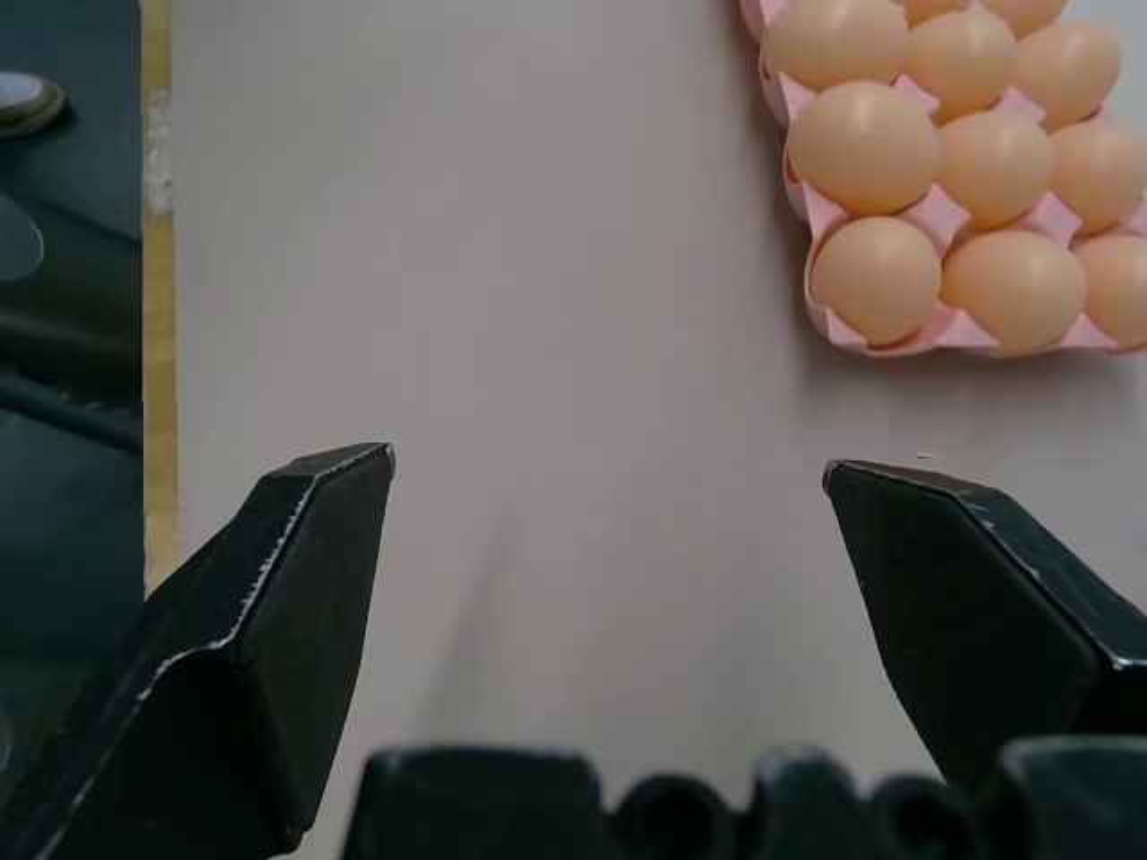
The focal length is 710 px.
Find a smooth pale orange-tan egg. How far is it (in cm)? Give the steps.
Location: (873, 273)
Opposite edges: (831, 237), (928, 314)
Size in pixels = √((928 - 831)² + (314 - 237)²) = 124 px
Physical size ≈ 3.7 cm
Depth = focal length × physical size / size in pixels = 710 × 3.7 / 124 = 21.2 cm
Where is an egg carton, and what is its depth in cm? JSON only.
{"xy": [950, 330], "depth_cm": 21.6}
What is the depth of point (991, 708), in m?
0.07
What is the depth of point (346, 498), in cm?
8.1
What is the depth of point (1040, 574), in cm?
6.4
